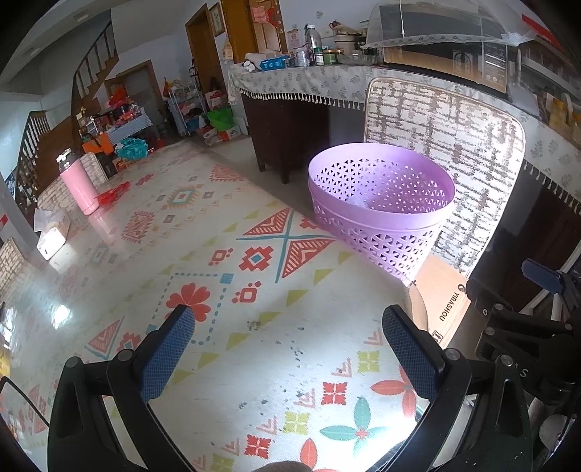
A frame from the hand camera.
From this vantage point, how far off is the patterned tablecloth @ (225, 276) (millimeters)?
Estimated at 214 millimetres.

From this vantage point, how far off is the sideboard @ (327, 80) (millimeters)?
About 823 millimetres from the camera.

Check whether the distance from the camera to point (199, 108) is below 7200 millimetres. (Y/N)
Y

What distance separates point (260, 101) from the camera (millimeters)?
I'd say 1312 millimetres.

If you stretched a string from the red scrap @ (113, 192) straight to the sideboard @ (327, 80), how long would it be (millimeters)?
I get 963 millimetres.

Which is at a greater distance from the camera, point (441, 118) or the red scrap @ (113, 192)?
The farther one is the red scrap @ (113, 192).

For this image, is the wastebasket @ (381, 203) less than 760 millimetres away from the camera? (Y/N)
Y

